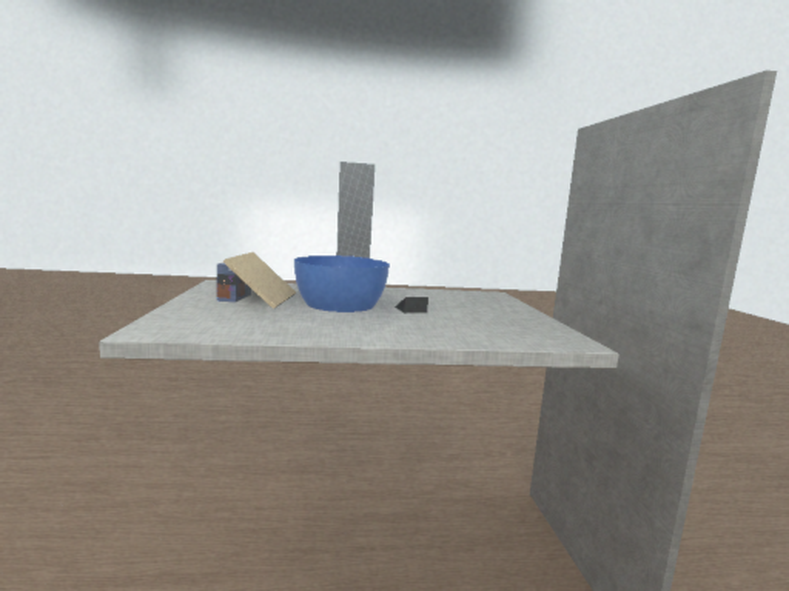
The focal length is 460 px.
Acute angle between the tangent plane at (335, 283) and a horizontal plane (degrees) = 79°
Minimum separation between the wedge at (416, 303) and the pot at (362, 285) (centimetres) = 4.2 centimeters
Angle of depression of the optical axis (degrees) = 11°
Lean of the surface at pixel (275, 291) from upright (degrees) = 49°
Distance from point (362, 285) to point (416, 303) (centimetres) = 13.7 centimeters
